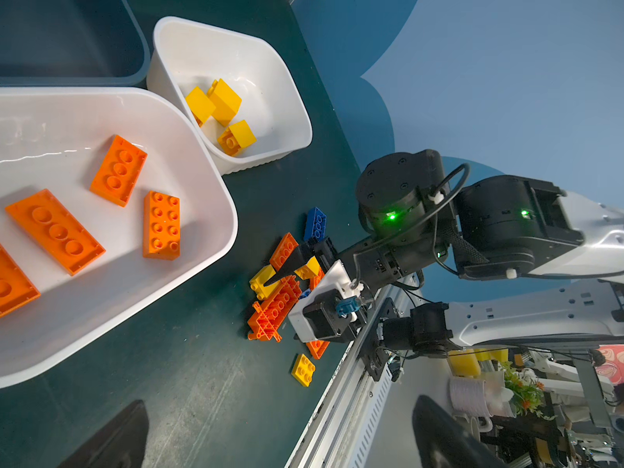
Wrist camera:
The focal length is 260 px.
**Question:** How far are the pincers' tips from the orange plate seen at (115, 181)? [millimeters] Use a full sentence.
**Answer:** Measured at the fingertips, my distance to the orange plate seen at (115, 181) is 258 millimeters.

**Question:** The orange brick seen at (3, 293) left of the gripper? (Y/N)
**Answer:** Y

**Question:** What vertical jog, in the tool frame, puts the fingertips in line with the small yellow square plastic brick seen at (227, 101)? [millimeters] Use a full sentence.
**Answer:** To bring the jaws onto the small yellow square plastic brick seen at (227, 101) vertically in the wrist view, the gripper should travel 104 millimeters up.

**Question:** lateral delta fingertips to the blue brick seen at (315, 228)
[millimeters] Use a full sentence.
**Answer:** Measured left/right from the fingertips, the blue brick seen at (315, 228) sits 70 millimeters right.

**Question:** The small yellow square plastic brick seen at (227, 101) is how far from the camera? [millimeters] Use a full sentence.
**Answer:** The distance between the lens and the small yellow square plastic brick seen at (227, 101) is 359 millimeters.

**Question:** Does the small yellow square plastic brick seen at (227, 101) lie left or right of the jaws? Use a full sentence.
**Answer:** With the gripper as reference, the small yellow square plastic brick seen at (227, 101) sits to the left.

**Question:** How much more forward travel do the fingers need to be level with the blue brick seen at (315, 228)? [millimeters] Use a full sentence.
**Answer:** Projected onto the approach axis, the distance from the fingertips to the blue brick seen at (315, 228) comes to 377 millimeters.

